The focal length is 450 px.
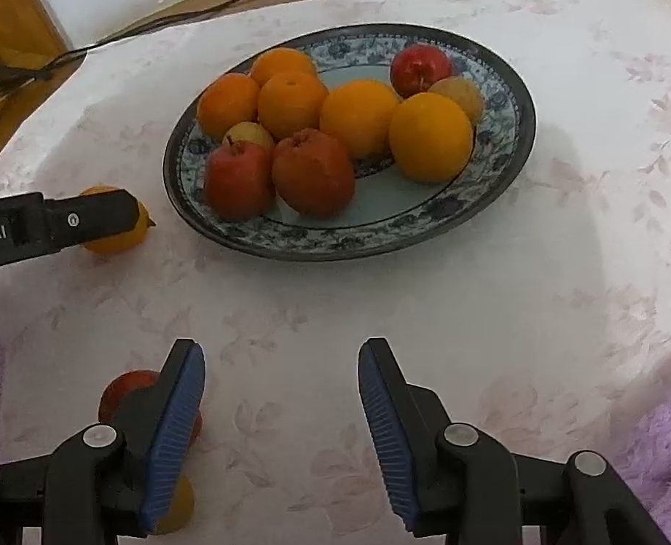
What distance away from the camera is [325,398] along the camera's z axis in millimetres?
141

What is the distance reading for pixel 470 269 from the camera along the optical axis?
158 mm

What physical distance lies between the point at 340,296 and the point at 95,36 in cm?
48.7

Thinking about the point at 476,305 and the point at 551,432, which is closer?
the point at 551,432

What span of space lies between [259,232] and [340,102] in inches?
2.48

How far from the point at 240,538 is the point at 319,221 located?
4.72 inches

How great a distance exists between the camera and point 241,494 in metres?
0.127

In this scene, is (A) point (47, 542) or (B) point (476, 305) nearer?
(A) point (47, 542)

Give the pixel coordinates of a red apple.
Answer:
[127, 390]

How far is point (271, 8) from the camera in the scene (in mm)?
355

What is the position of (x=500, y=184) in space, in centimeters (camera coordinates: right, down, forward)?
(6.1, -3.1, 15.3)

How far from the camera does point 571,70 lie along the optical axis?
0.213 meters

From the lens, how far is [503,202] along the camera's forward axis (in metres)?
0.172

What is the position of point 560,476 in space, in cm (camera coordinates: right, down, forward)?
(4.6, 4.1, 7.5)

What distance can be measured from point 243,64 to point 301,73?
0.069 m

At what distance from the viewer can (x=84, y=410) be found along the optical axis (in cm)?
15.1

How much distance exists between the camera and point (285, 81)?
0.620ft

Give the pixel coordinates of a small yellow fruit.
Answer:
[178, 508]

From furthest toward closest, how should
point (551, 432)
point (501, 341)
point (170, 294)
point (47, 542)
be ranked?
point (170, 294) → point (501, 341) → point (551, 432) → point (47, 542)
